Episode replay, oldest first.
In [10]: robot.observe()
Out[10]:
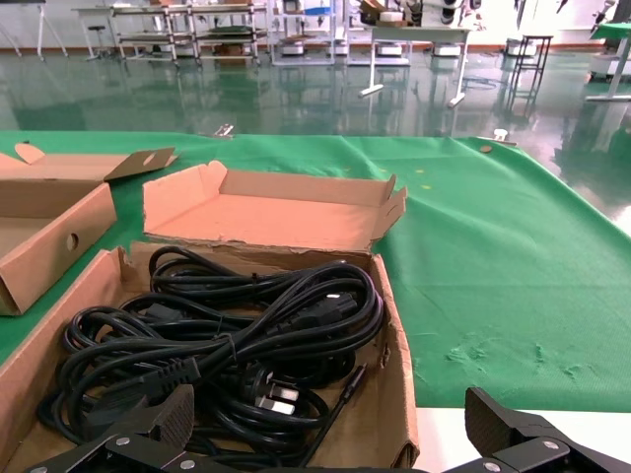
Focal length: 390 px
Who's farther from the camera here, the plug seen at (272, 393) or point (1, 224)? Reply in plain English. Point (1, 224), it's more distant.
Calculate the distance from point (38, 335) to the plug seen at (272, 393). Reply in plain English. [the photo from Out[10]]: I get 0.5 feet.
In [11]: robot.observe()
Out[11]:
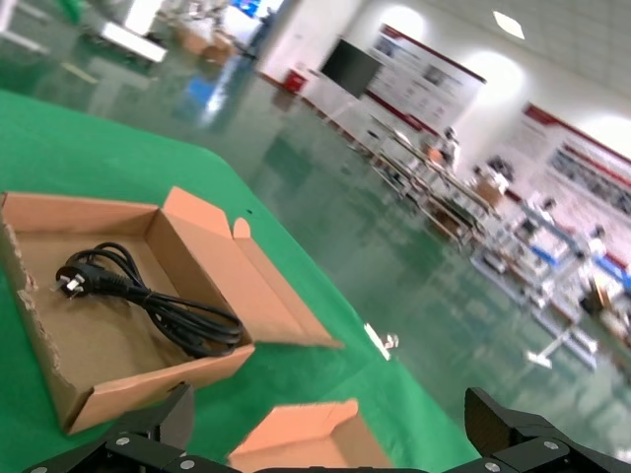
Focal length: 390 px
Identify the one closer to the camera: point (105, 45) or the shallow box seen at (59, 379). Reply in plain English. It's the shallow box seen at (59, 379).
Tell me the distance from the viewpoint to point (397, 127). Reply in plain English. I'd say 19.0 feet.
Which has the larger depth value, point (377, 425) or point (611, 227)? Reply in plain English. Point (611, 227).
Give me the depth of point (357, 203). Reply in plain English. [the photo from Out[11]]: Approximately 13.7 feet.
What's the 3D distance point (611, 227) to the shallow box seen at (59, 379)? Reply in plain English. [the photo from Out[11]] That's roughly 18.6 feet.
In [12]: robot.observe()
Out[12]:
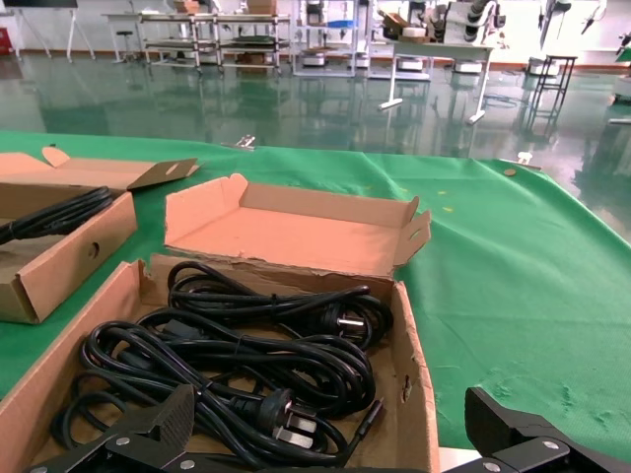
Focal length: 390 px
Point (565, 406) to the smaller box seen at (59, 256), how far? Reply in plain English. Around 1.4 feet, point to point.
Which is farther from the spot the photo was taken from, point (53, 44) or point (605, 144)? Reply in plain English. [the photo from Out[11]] Point (605, 144) is farther.
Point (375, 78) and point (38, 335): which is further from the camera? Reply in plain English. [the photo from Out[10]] I think point (375, 78).
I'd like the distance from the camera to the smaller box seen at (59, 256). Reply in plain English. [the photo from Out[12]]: That's 1.2 feet.
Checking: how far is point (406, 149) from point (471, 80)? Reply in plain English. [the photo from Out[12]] Roughly 7.3 feet.
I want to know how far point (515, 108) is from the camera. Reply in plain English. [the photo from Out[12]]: 11.5 feet from the camera.
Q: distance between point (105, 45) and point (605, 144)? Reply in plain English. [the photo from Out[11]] I'd say 18.8 feet.
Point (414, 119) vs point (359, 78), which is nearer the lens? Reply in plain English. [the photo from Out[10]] It looks like point (414, 119) is nearer.
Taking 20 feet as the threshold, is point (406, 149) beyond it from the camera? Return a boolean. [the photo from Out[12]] False
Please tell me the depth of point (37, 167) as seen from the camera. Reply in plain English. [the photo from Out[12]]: 2.0 feet or so.
